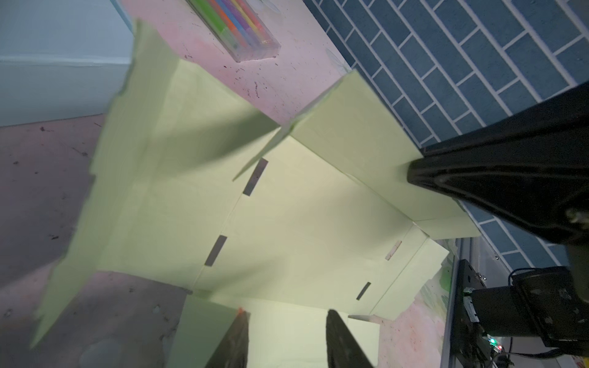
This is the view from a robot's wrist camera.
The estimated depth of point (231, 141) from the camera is 9.5 centimetres.
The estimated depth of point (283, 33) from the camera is 41.2 centimetres.
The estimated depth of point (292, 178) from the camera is 11.6 centimetres.
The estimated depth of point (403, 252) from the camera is 19.3 centimetres.
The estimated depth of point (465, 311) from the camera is 32.8 centimetres.
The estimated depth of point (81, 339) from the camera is 11.1 centimetres.
